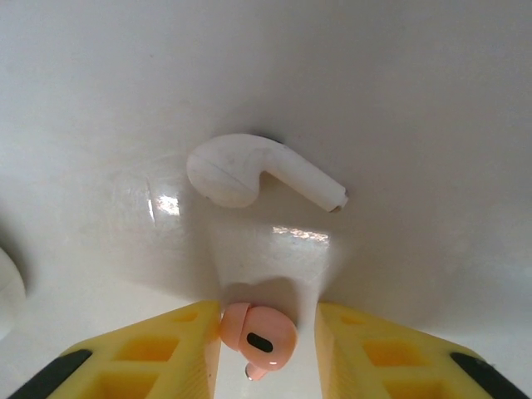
Prompt: If you start at the white earbud seen at (226, 165) and move toward the pink earbud seen at (259, 332) in the picture, do you go down or up?
Response: down

Prompt: Given a maximum jaw aperture of 3.8cm, is the pink earbud seen at (259, 332) too wide to be grasped between the jaws?
Response: no

